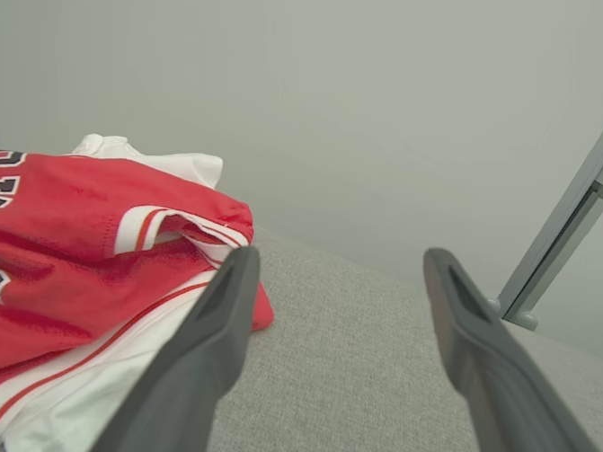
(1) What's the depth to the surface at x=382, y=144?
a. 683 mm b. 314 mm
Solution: a
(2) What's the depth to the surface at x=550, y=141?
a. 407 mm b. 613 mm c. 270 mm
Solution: b
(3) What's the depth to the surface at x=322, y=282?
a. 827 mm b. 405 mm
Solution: b
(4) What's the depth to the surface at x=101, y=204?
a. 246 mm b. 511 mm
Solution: a
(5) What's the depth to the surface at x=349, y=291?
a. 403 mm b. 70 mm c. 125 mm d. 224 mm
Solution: a
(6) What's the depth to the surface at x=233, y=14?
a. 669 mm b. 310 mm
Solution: a
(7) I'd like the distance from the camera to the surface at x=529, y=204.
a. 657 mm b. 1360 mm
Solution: a
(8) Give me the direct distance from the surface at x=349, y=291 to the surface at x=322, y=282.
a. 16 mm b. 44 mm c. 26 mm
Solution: c
